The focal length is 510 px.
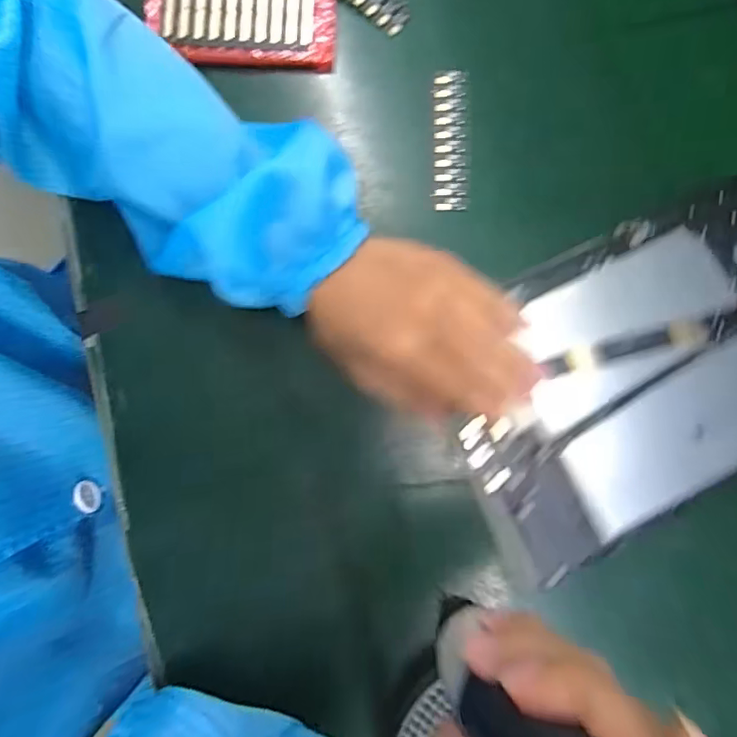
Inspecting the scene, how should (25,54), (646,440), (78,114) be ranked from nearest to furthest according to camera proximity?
(25,54), (78,114), (646,440)

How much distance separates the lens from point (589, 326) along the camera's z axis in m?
0.282

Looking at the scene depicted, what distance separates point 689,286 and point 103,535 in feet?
1.320

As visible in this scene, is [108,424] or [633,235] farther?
[108,424]

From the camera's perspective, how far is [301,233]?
0.803 ft

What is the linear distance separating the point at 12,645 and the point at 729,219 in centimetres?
44.7

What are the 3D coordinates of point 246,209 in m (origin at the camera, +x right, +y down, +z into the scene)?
(-0.056, -0.076, 0.232)

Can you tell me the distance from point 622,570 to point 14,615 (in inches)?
12.27

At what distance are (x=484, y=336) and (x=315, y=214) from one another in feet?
0.346

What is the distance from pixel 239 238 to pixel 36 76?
0.122 m

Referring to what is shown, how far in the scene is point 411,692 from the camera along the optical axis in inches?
10.94

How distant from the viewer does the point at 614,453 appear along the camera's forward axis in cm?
28.0

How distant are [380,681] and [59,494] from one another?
205 mm

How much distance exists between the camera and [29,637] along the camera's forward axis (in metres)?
0.297

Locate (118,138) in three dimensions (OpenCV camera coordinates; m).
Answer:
(-0.115, -0.108, 0.231)

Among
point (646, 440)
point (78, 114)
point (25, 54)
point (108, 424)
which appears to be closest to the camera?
point (25, 54)

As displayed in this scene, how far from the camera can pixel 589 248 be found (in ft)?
0.943

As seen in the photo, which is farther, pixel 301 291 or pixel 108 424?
pixel 108 424

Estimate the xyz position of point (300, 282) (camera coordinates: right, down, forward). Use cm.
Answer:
(-3.4, -4.6, 25.8)

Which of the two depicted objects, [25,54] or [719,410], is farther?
[719,410]

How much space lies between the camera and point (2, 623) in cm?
27.9

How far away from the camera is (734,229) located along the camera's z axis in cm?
27.9

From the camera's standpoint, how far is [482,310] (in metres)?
0.256
